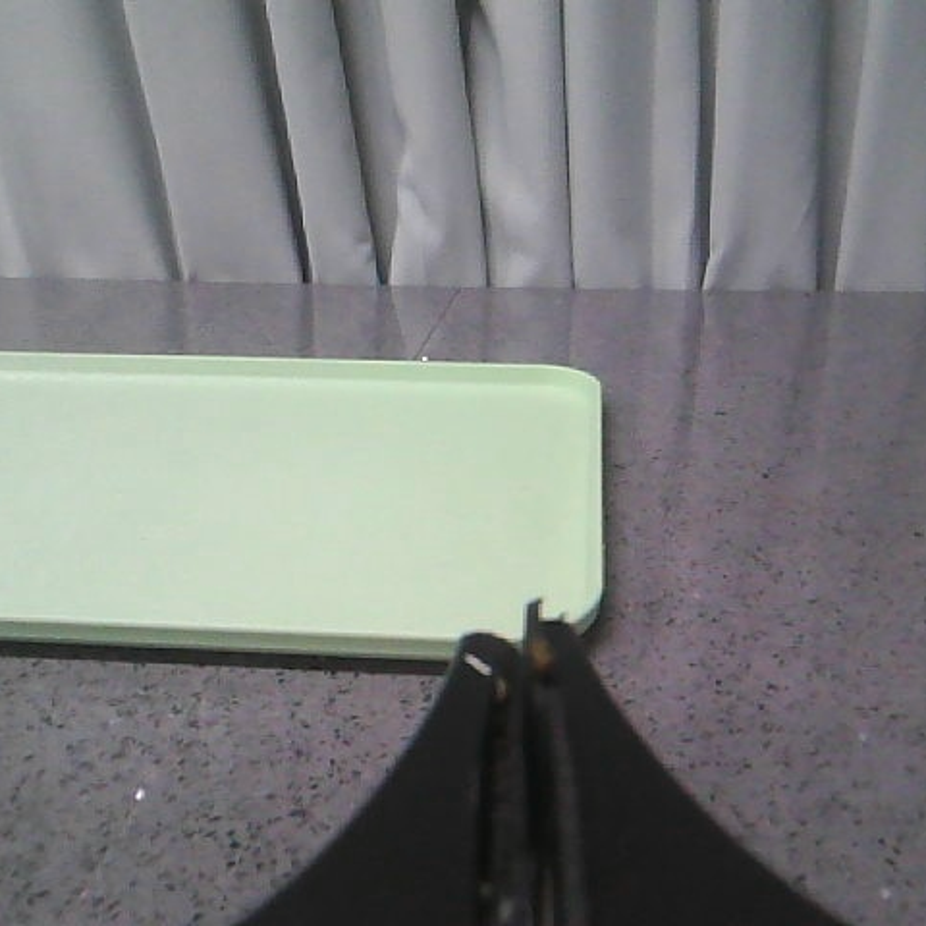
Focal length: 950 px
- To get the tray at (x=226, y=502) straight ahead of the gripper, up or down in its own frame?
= down
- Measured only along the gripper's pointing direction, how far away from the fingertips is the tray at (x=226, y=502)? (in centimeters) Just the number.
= 25.7
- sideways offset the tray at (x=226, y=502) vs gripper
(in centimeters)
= left 11.7
